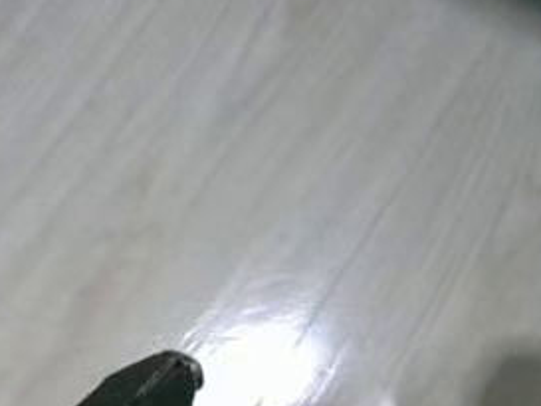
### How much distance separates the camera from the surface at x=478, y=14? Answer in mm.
Somewhere near 567 mm.

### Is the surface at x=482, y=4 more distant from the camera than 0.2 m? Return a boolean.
True

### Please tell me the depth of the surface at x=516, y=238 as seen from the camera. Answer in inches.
Looks like 20.4 in.

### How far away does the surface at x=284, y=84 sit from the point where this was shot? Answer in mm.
The camera is 555 mm from the surface at x=284, y=84.

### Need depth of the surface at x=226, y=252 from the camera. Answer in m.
Depth: 0.521 m.

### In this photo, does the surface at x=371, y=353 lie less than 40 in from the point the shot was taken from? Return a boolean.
True

